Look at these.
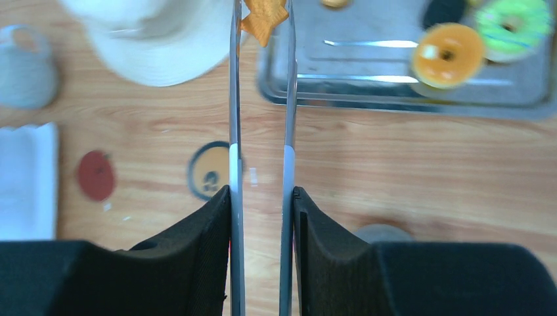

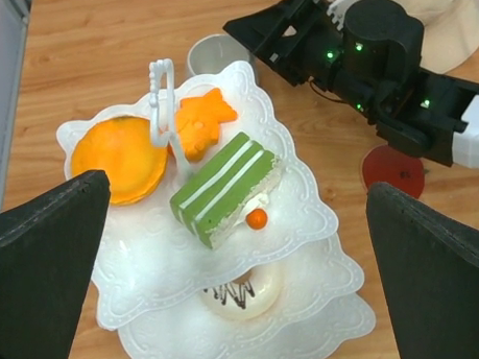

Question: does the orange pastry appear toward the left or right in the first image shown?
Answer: right

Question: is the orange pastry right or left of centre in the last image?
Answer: left

